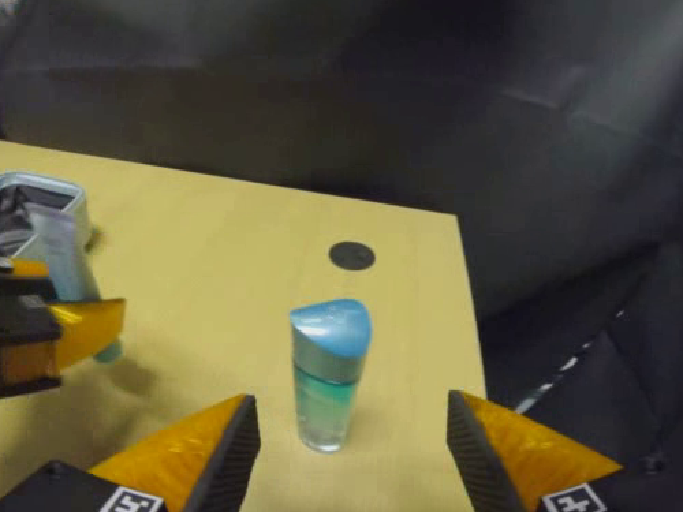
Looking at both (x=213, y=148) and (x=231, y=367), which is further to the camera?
(x=213, y=148)

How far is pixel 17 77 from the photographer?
2.171 feet

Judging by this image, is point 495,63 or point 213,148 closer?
point 495,63

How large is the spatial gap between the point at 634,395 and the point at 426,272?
0.543 meters

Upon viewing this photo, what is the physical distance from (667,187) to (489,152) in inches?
13.03

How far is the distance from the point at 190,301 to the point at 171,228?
168 mm

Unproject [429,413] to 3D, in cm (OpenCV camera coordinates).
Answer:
(7.8, 15.9, 37.4)

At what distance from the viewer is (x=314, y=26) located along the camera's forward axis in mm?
556

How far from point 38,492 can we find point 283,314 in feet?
1.317

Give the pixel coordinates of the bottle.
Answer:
(329,376)

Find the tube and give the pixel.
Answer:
(63, 250)

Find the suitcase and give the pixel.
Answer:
[28, 195]

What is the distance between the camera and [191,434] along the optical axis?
4.55 inches

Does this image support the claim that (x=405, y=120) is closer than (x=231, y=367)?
No

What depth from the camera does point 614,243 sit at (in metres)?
0.691

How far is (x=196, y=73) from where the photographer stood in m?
0.625

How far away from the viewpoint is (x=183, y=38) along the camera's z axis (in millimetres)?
592

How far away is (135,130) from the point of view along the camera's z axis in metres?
0.703

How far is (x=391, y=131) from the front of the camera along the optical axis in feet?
2.100

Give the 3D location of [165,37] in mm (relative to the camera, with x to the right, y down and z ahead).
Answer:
(-279, -389, 594)
